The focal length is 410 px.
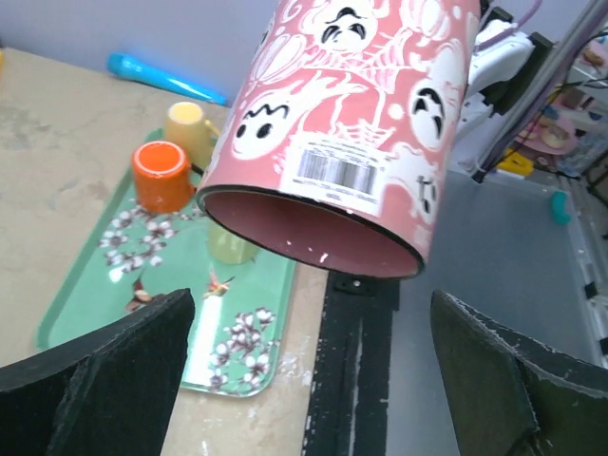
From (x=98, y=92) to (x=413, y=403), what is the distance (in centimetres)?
79.3

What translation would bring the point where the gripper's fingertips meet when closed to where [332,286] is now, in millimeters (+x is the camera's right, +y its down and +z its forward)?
(43, 69, 513)

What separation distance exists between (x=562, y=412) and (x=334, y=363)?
55.5cm

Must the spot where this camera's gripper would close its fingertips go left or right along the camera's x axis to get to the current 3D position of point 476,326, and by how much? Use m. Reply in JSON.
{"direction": "right", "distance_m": 0.041}

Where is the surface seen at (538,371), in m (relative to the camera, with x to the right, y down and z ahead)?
(0.043, 0.027, 0.072)

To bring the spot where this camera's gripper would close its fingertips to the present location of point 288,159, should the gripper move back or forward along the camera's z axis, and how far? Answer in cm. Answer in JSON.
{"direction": "back", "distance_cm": 3.3}

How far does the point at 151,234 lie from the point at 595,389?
0.66 metres

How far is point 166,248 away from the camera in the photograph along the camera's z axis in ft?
2.12

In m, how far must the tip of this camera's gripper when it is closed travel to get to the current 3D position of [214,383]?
0.45

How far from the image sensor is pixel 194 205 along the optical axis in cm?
70.2

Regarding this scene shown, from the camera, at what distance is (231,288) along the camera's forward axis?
62.8 centimetres

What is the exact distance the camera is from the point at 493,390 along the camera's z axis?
0.287 ft

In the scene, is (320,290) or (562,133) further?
(562,133)

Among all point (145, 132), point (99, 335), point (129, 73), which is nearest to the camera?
point (99, 335)

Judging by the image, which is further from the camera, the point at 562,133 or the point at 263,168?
the point at 562,133

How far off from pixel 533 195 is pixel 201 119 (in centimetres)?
72.4

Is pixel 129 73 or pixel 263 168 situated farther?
pixel 129 73

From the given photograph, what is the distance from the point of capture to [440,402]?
1.903 feet

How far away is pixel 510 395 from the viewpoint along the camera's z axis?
79 millimetres

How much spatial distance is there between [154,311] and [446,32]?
12.7 centimetres

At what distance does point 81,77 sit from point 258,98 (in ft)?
2.82

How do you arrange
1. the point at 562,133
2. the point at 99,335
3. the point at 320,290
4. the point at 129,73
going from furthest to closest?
the point at 562,133, the point at 129,73, the point at 320,290, the point at 99,335

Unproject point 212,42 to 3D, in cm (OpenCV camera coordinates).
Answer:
(-17.4, -35.5, 79.5)

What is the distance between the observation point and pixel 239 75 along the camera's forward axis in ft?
2.75

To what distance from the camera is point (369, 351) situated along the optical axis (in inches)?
23.91

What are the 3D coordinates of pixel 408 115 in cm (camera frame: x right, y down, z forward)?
(3.1, -3.4, 12.1)

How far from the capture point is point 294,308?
0.63 meters
